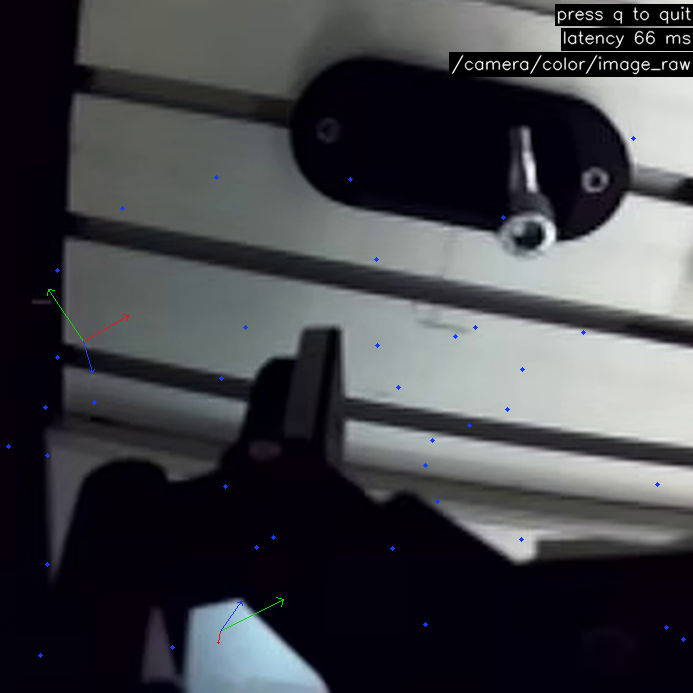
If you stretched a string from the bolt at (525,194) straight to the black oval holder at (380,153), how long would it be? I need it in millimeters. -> 49 millimetres
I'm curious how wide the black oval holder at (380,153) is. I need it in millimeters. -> 45 millimetres
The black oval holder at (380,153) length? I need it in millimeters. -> 106 millimetres
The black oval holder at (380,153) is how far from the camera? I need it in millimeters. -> 276 millimetres
